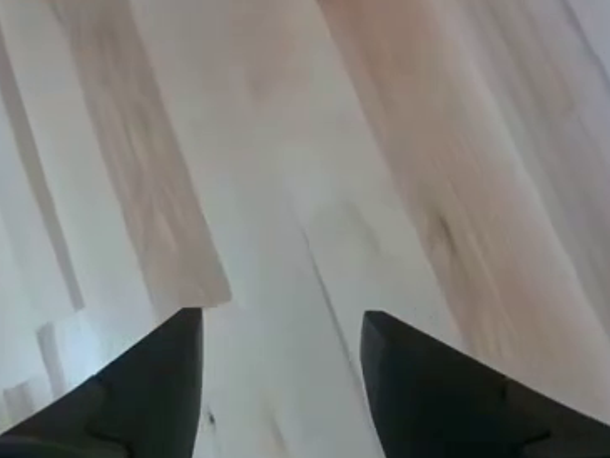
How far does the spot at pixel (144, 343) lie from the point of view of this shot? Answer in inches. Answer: Relative to the camera, the spot at pixel (144, 343) sits at a depth of 3.3 inches.
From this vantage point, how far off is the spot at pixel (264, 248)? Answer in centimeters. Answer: The distance from the camera to the spot at pixel (264, 248) is 23.9 centimeters.
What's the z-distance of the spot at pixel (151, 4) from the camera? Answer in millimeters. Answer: From the lens, the spot at pixel (151, 4) is about 263 millimeters away.
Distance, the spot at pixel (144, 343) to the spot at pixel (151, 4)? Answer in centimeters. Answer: distance from the spot at pixel (144, 343) to the spot at pixel (151, 4) is roughly 22.7 centimeters
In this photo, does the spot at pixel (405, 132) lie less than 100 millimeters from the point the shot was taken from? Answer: No
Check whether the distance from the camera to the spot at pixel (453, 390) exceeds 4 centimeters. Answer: Yes
